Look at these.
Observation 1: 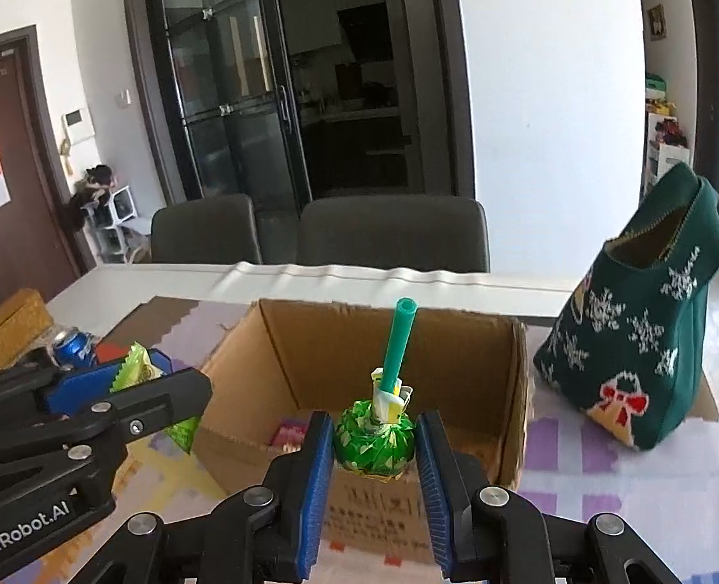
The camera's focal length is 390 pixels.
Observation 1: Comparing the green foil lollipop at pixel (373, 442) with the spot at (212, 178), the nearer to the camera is the green foil lollipop at pixel (373, 442).
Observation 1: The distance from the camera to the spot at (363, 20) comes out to 9.7 ft.
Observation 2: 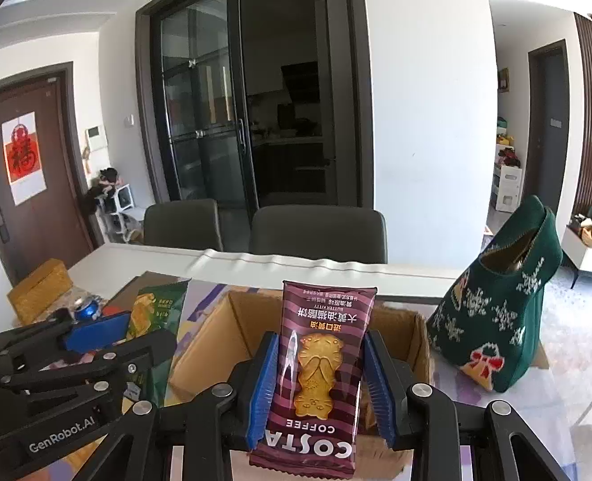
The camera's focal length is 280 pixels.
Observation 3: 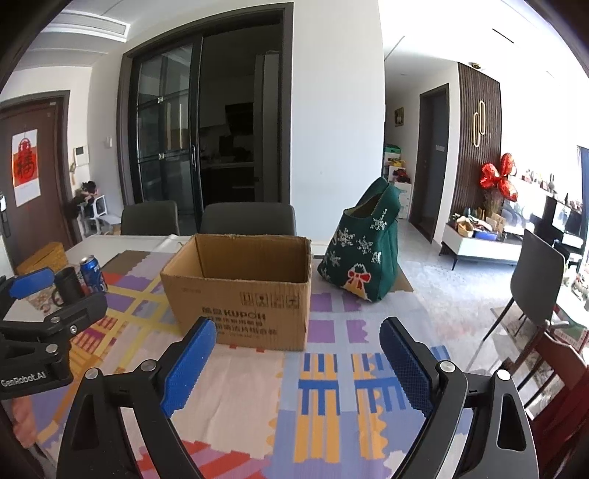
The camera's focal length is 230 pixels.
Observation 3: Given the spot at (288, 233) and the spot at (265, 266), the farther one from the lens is the spot at (288, 233).
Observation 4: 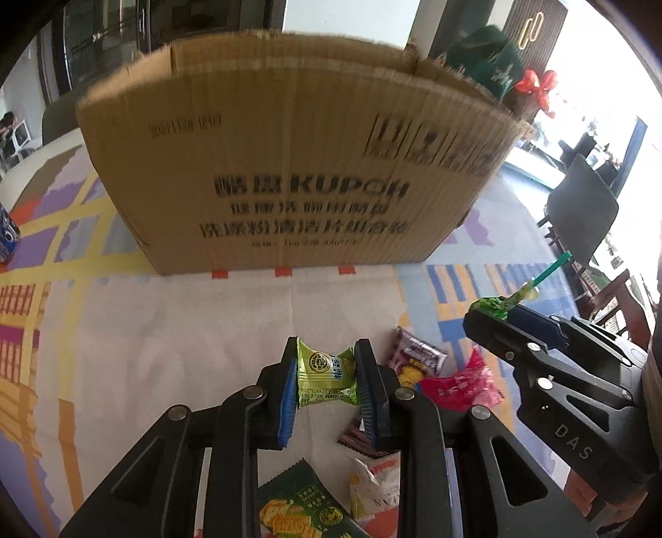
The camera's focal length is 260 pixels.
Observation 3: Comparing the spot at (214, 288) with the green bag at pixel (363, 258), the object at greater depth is the green bag at pixel (363, 258).
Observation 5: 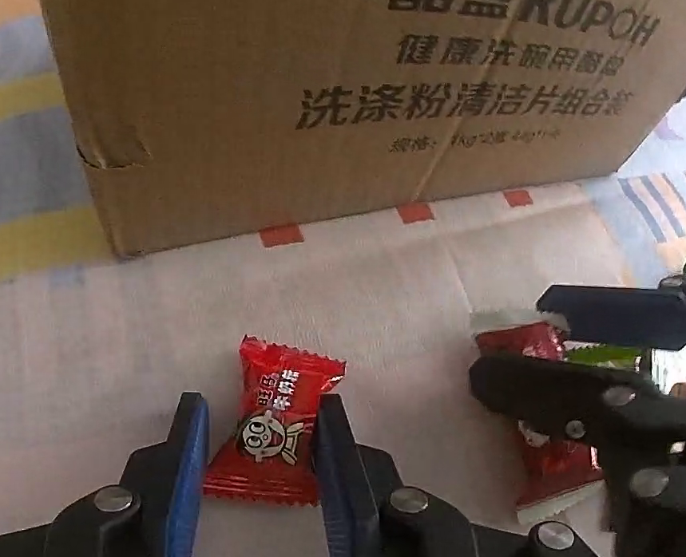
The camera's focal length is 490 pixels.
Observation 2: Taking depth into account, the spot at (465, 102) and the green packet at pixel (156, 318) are 4.4 ft apart.
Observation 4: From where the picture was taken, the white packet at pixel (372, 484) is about 0.3 ft away.
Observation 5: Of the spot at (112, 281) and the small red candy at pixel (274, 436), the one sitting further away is the spot at (112, 281).
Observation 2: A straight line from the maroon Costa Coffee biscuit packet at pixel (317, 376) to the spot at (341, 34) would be 5.2 ft long.
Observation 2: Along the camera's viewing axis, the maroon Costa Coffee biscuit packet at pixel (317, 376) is 0.3 ft out.
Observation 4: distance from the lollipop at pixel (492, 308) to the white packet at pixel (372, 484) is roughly 0.4 ft
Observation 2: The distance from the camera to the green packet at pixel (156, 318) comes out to 0.5 ft.
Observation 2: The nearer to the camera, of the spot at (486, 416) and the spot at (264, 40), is the spot at (486, 416).
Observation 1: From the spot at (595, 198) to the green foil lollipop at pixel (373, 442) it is 4.5 ft.
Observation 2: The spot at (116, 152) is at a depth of 6.0 ft.
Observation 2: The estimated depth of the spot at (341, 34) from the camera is 3.8 ft.
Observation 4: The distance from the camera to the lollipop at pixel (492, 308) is 0.4 ft.
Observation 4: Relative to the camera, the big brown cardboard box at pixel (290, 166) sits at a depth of 0.4 ft.
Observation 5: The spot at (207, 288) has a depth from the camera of 0.5 ft.
